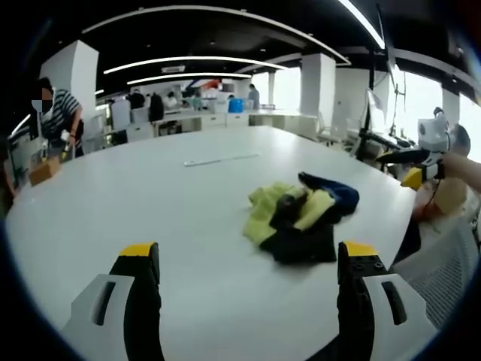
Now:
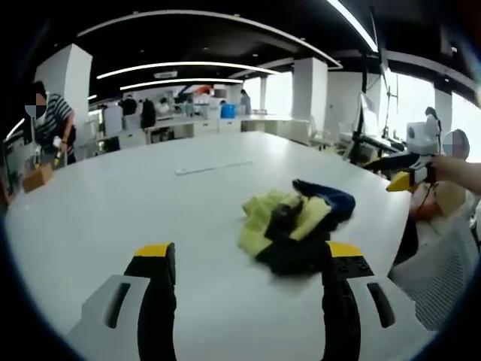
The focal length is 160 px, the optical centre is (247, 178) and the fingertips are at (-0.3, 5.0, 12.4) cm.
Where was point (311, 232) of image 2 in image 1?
[315, 223]
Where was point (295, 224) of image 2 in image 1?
[299, 215]
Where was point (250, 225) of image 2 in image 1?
[256, 215]
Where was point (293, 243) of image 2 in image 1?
[297, 232]
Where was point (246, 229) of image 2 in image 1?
[252, 218]
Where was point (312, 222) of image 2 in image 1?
[315, 214]
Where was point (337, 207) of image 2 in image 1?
[340, 200]
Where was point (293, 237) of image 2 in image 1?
[297, 227]
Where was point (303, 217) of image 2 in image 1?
[307, 208]
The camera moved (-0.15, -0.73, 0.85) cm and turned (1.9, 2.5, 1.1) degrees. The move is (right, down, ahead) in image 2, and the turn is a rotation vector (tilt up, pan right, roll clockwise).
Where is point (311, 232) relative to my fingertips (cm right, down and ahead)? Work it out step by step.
Match in image 1: (315, 223)
Lens distortion: small
Corrected for the turn = (315, 223) rotated by (-1.9, -2.5, -1.1) degrees = (308, 227)
Shift in y = 227 − 232 = -5 px, too small to triangulate
Estimated depth ≈ 25.6 cm
Right of the camera ≈ 11.4 cm
Down from the camera ≈ 9.6 cm
Offset = (right, down, depth) − fingertips = (11.4, 9.6, 25.6) − (-0.3, 5.0, 12.4) = (11.7, 4.6, 13.2) cm
Would closing now pinch that exact spot? no
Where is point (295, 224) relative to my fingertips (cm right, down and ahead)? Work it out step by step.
Match in image 1: (299, 215)
Lens distortion: small
Corrected for the turn = (299, 215) rotated by (-1.9, -2.5, -1.1) degrees = (293, 219)
Shift in y = 219 − 224 = -5 px, too small to triangulate
Estimated depth ≈ 27.6 cm
Right of the camera ≈ 8.9 cm
Down from the camera ≈ 8.5 cm
Offset = (right, down, depth) − fingertips = (8.9, 8.5, 27.6) − (-0.3, 5.0, 12.4) = (9.2, 3.5, 15.2) cm
Would closing now pinch that exact spot? no
